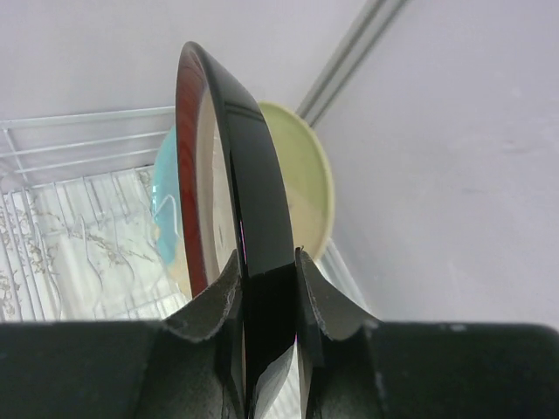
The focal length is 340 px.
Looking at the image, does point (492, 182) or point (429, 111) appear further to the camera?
point (429, 111)

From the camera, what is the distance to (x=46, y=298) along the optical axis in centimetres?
35.9

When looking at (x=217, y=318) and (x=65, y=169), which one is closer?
(x=217, y=318)

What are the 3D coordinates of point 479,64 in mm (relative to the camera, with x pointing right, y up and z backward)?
(200, 145, -336)

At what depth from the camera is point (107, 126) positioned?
14.68 inches

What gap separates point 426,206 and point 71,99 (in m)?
0.408

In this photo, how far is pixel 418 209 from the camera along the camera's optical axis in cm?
43.4

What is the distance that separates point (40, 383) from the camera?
3.1 cm

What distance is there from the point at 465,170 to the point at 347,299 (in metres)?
0.347

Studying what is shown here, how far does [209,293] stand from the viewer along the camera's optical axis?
0.314 ft

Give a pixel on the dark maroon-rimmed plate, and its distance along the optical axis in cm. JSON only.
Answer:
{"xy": [234, 148], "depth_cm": 11.5}

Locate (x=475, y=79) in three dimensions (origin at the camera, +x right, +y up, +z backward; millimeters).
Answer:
(200, 132, -341)

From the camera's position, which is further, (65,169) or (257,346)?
(65,169)

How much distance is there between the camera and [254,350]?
10.7cm

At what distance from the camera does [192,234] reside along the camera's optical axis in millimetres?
271

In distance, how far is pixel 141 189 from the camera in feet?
1.494

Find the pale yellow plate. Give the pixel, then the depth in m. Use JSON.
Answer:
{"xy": [307, 174], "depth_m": 0.334}

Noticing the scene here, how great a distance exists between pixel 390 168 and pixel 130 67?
32.7 cm

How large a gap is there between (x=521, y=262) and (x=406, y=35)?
10.91 inches

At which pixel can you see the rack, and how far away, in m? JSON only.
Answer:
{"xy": [61, 166], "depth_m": 0.392}
